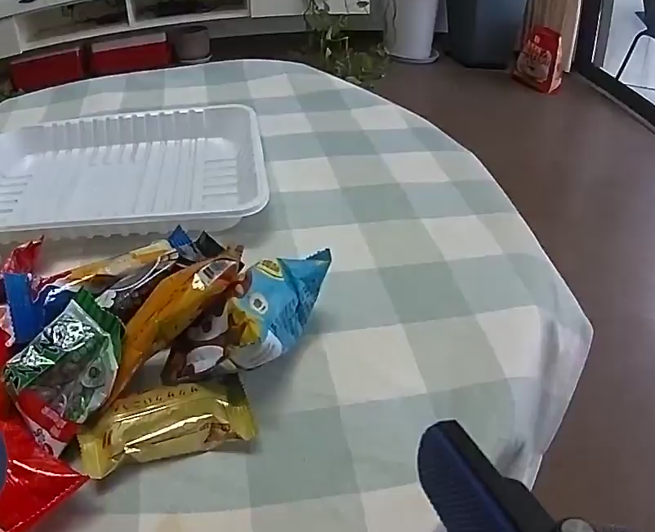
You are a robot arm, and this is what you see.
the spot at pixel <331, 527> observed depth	19.5 centimetres
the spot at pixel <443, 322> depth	30.4 centimetres
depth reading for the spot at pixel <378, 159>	46.2 centimetres
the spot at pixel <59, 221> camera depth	31.2 centimetres
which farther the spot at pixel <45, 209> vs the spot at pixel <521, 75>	The spot at pixel <521, 75>
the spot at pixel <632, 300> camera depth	115.8 centimetres
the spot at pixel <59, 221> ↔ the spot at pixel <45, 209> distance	6.3 centimetres
